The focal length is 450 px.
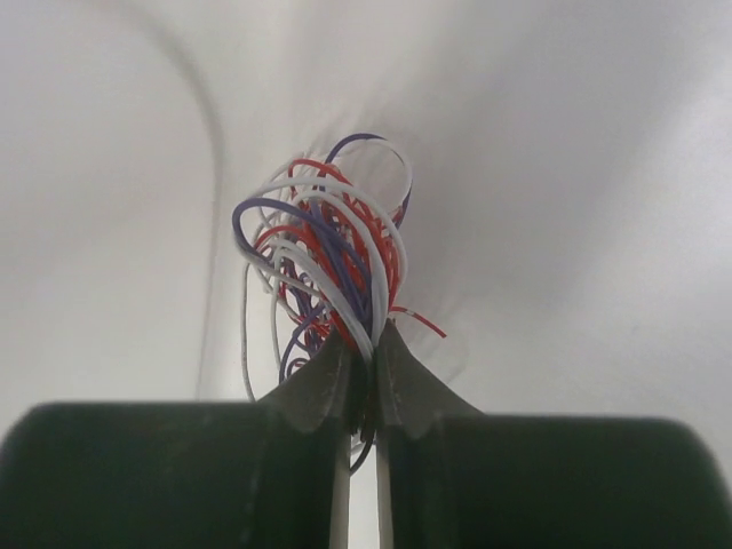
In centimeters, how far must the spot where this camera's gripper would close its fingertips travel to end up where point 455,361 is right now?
7.6

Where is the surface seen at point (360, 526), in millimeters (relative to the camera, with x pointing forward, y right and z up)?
(308, -5, -171)

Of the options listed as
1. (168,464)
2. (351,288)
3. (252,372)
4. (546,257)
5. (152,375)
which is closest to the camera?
(168,464)

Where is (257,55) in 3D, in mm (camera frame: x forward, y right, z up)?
(187, -46, 95)

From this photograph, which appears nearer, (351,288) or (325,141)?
(351,288)

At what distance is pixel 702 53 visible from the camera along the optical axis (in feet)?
0.40

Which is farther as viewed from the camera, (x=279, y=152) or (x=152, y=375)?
(x=152, y=375)

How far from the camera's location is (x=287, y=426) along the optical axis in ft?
0.13

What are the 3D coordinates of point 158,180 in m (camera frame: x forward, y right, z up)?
(0.246, -0.116, 0.056)

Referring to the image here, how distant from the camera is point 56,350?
15.12 inches

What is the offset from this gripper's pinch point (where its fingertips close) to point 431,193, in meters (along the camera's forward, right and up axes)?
(0.029, 0.027, 0.052)

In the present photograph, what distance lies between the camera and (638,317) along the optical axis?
0.16 meters

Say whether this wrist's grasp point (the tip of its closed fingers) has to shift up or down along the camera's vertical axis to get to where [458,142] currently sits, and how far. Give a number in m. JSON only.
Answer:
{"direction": "up", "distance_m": 0.069}

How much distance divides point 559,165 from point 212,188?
0.17 m

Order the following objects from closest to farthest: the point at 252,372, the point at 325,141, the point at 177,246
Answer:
the point at 325,141 → the point at 177,246 → the point at 252,372

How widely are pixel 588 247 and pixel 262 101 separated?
147 mm

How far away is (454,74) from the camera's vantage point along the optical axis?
0.508ft

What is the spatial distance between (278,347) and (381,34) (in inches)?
6.65

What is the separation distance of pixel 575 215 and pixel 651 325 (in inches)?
1.95

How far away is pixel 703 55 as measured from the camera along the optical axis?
0.12 meters

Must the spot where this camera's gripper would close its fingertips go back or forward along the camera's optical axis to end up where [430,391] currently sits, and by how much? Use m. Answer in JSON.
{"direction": "back", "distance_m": 0.064}

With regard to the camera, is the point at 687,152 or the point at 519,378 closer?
the point at 687,152

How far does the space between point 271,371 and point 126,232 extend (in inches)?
5.05

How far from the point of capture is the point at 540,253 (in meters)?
0.17

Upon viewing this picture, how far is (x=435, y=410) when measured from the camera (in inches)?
3.00

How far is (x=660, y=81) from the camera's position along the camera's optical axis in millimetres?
130

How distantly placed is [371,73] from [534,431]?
0.535 ft
